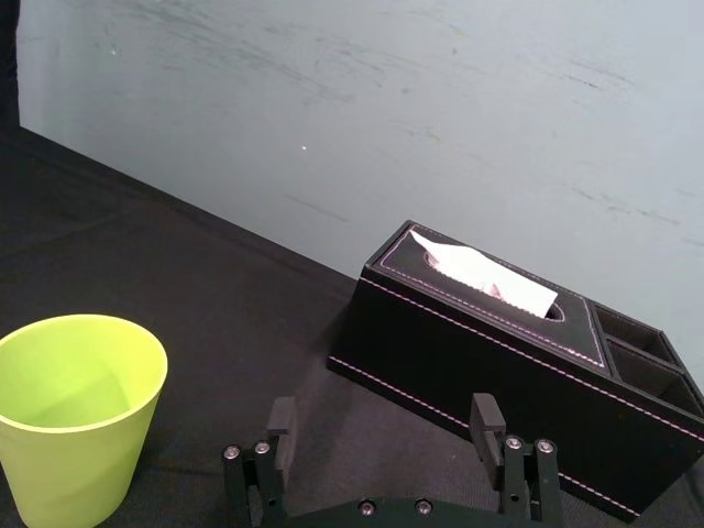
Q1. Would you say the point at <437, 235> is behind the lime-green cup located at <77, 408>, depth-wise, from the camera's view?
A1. yes

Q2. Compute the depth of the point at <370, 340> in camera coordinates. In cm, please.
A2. 31.5 centimetres

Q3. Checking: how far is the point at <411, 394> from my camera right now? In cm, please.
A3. 32.0 centimetres

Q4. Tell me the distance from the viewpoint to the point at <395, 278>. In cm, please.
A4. 29.1 centimetres

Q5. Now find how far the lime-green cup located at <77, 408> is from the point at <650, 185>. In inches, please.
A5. 26.0 inches

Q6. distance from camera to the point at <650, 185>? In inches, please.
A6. 22.3 inches

